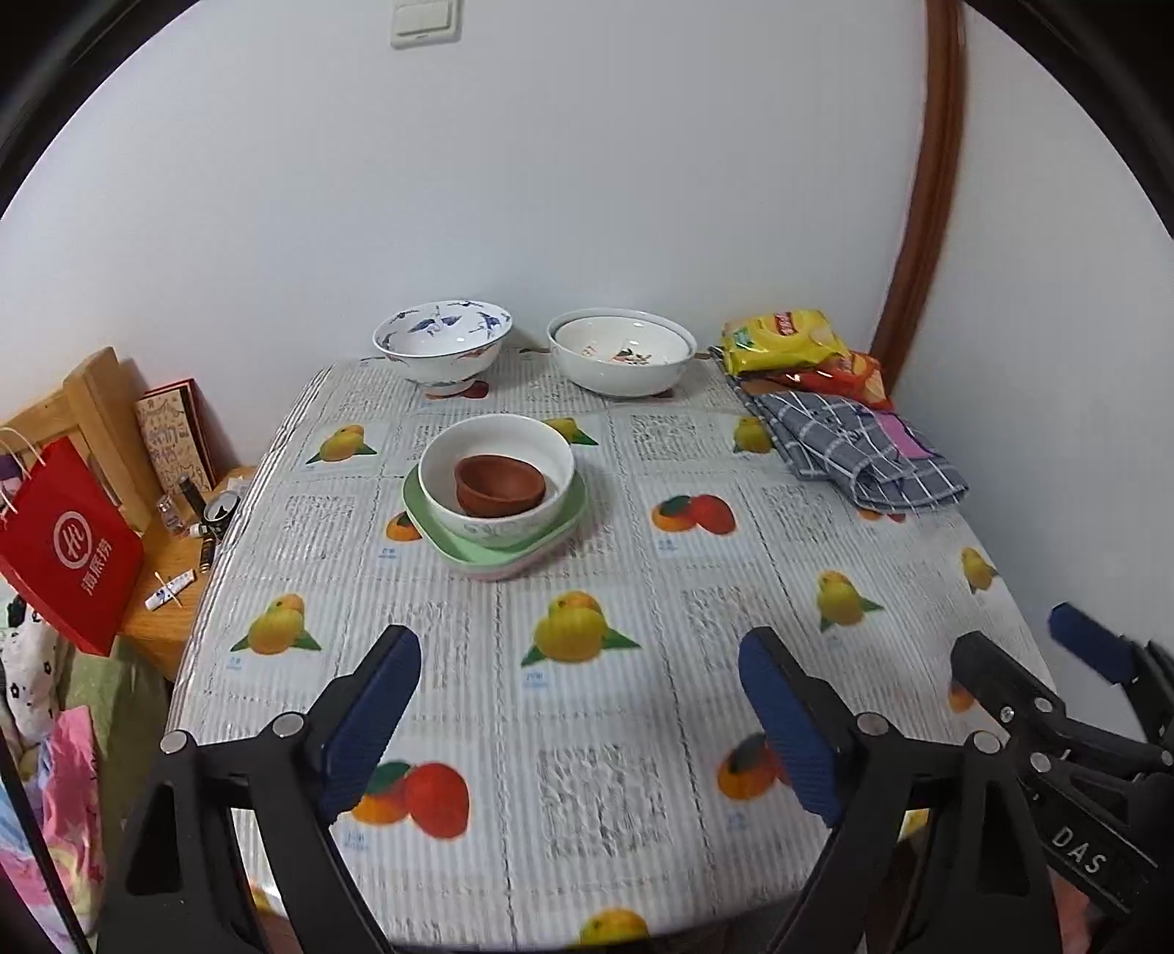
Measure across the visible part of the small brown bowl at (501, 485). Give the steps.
Actual size ≈ 7.1 cm
Edges: (456, 486), (546, 486)
Size in the image = 546 − 456 = 90 px
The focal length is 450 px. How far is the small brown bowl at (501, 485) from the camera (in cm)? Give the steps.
Depth = focal length × actual size / size in the image = 450 × 7.1 / 90 = 35.5 cm
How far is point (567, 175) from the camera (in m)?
0.491
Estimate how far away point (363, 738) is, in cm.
7.8
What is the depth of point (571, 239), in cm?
55.8
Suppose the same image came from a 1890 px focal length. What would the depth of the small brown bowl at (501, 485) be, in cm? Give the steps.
Depth = focal length × actual size / size in the image = 1890 × 7.1 / 90 = 149.1 cm
